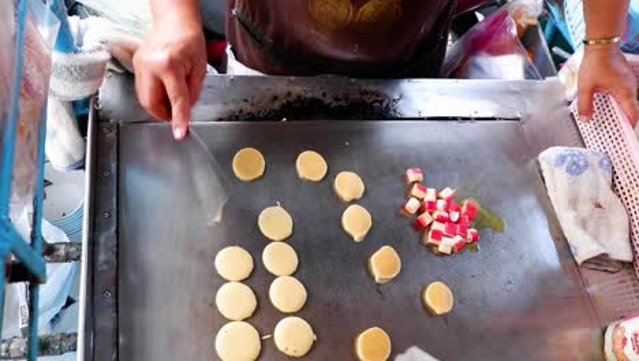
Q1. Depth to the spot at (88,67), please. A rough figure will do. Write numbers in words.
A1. One hundred twenty-two centimetres

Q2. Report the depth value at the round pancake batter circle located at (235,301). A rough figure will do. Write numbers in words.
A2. One hundred sixteen centimetres

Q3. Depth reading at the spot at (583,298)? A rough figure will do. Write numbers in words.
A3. One hundred twenty-six centimetres

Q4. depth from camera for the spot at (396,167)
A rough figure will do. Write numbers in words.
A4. One hundred thirty-two centimetres

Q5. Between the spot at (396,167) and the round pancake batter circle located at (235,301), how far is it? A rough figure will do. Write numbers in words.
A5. Thirty-three centimetres

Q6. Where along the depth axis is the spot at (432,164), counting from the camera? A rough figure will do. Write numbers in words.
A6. One hundred thirty-three centimetres

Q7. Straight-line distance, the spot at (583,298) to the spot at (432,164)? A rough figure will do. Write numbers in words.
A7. Twenty-nine centimetres

